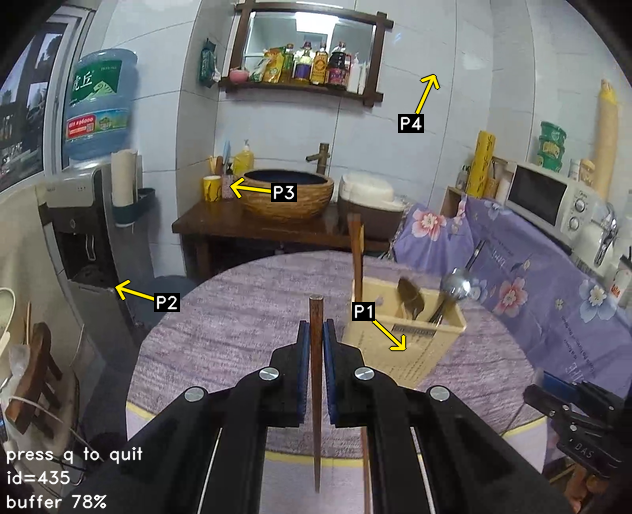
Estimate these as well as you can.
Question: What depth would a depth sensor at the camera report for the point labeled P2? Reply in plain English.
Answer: Its depth is about 64.7cm.

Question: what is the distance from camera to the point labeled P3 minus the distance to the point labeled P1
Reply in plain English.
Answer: The point labeled P3 sits 75.1cm further back.

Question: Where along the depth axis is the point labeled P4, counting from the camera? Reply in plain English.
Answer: About 88.2cm.

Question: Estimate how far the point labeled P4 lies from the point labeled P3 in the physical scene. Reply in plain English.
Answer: approx 119.6cm

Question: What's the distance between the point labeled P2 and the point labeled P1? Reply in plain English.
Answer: About 90.0cm.

